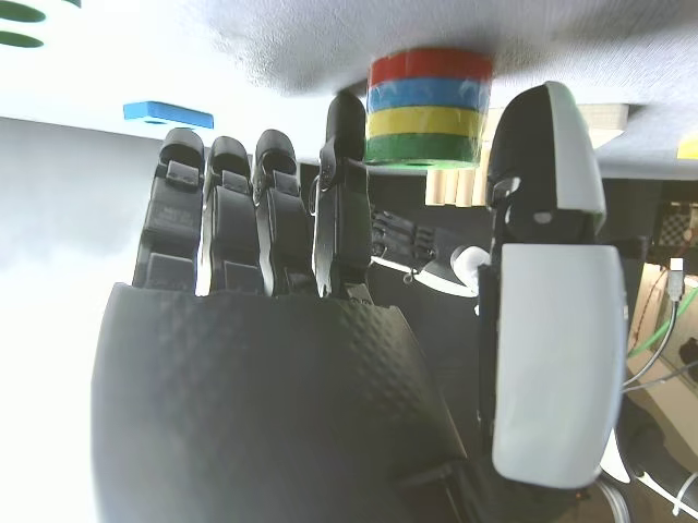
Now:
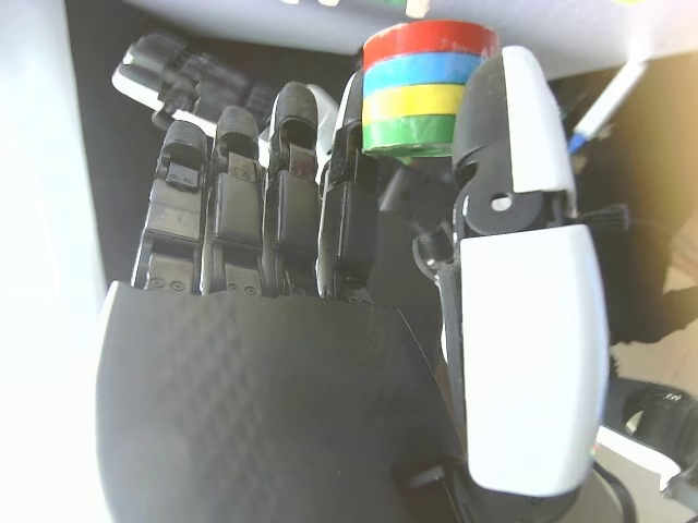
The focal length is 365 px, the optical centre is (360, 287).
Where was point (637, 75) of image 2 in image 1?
out of view
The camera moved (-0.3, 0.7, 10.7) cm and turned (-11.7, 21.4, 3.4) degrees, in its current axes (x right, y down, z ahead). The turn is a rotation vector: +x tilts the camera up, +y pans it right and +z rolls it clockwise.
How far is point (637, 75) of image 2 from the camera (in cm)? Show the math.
Match in image 1: out of view, so can't triangulate
Depth by eye: about 40.8 cm
